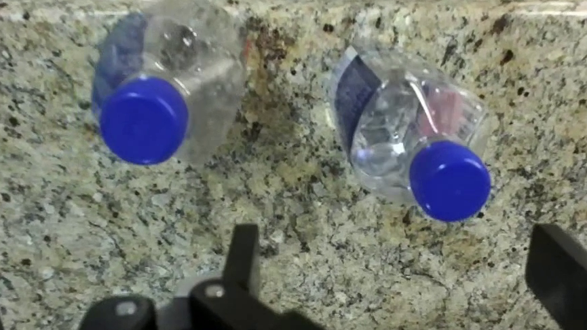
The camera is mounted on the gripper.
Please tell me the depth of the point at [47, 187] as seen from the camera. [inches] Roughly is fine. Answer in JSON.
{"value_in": 15}

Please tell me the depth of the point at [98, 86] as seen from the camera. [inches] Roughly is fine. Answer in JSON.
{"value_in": 9}

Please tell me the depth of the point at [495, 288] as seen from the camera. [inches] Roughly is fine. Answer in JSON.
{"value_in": 17}

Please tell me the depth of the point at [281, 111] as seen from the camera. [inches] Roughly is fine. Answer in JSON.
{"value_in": 15}

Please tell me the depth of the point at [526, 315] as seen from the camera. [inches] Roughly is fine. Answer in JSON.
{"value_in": 18}

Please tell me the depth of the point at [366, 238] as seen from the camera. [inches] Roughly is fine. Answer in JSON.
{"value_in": 16}

